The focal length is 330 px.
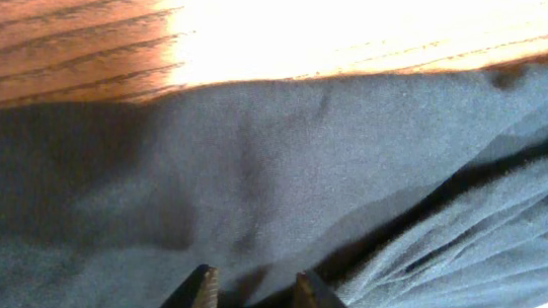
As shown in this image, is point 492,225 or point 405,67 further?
point 492,225

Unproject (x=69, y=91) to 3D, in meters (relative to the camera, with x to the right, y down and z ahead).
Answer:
(-0.059, -0.018, 0.093)

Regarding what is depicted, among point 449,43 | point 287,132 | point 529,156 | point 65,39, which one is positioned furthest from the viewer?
point 529,156

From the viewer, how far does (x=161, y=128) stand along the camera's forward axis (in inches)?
3.91

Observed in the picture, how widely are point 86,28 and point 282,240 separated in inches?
3.73

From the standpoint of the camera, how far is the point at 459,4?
0.127 metres

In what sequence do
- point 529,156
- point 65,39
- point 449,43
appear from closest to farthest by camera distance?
point 65,39, point 449,43, point 529,156

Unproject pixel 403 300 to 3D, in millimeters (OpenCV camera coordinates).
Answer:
(66, 75, 167)

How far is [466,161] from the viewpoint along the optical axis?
139 millimetres

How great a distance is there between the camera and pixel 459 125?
0.421ft

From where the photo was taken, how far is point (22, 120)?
0.087m

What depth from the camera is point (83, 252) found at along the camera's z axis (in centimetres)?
10.1

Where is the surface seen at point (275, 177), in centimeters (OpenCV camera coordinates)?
(0.0, 0.8, 11.4)

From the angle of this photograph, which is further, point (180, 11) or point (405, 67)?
point (405, 67)

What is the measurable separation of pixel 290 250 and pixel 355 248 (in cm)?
3.1

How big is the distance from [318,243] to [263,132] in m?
0.055

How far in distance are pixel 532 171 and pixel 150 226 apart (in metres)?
0.163

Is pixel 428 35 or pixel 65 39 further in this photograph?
pixel 428 35

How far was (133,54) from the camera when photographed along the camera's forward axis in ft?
0.312

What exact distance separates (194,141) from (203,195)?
19 mm

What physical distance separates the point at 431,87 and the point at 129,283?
0.127m

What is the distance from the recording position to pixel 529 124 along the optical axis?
15.0 centimetres

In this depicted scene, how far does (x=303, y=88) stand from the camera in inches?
4.33
